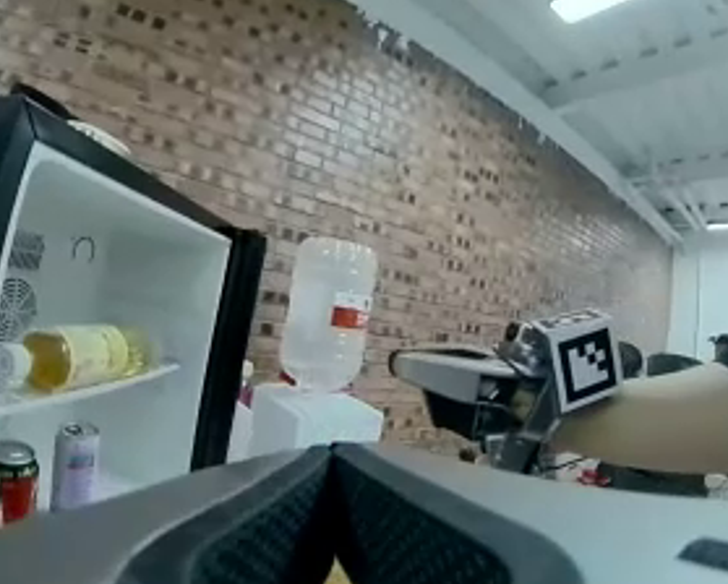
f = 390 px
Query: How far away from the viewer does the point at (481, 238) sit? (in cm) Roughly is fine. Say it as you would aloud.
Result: Two hundred eighteen centimetres.
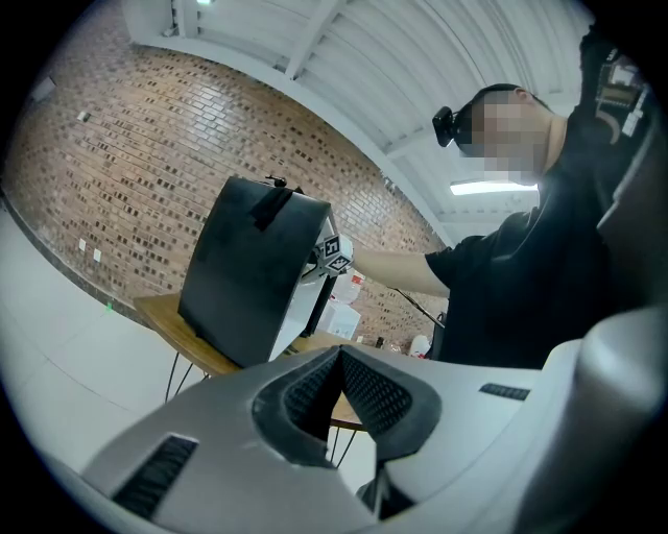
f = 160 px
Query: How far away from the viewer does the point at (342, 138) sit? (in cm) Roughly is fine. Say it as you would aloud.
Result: One hundred forty-eight centimetres.
